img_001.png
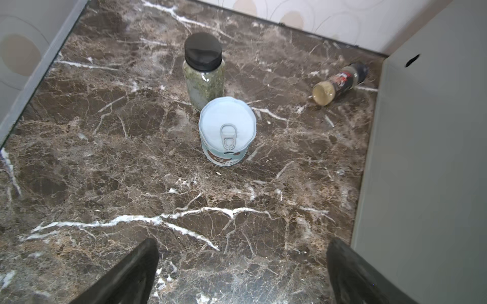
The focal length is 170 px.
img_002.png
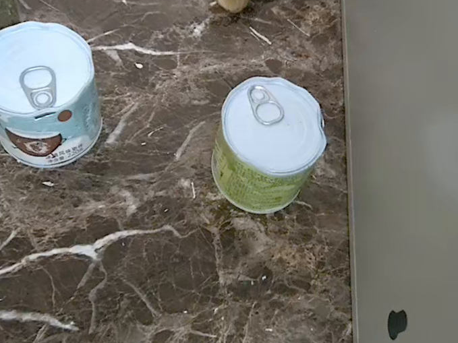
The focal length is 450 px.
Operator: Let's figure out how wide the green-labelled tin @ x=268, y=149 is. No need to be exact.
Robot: 3 inches
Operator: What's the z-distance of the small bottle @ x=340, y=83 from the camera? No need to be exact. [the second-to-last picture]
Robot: 12 inches
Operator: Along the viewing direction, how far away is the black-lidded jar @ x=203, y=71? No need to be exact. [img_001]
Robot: 8 inches
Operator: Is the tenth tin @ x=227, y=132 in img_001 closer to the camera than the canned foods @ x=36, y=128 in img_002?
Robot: yes
